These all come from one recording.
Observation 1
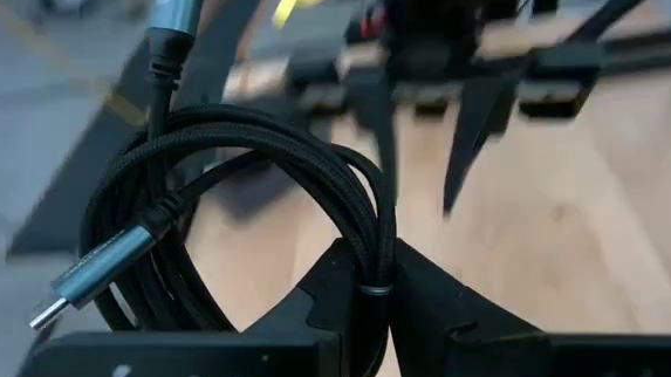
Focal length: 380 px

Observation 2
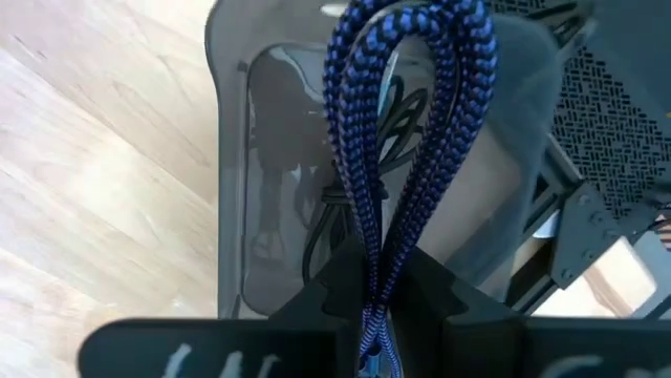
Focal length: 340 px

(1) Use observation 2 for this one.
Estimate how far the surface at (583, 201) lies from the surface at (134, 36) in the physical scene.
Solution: 28.0 centimeters
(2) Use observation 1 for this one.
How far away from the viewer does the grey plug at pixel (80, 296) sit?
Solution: 8.9 centimeters
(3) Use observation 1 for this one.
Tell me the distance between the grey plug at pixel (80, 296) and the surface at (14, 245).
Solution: 232.9 centimeters
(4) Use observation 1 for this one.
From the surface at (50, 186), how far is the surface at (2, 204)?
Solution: 29.2 centimeters
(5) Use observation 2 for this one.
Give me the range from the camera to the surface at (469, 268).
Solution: 23.6 centimeters
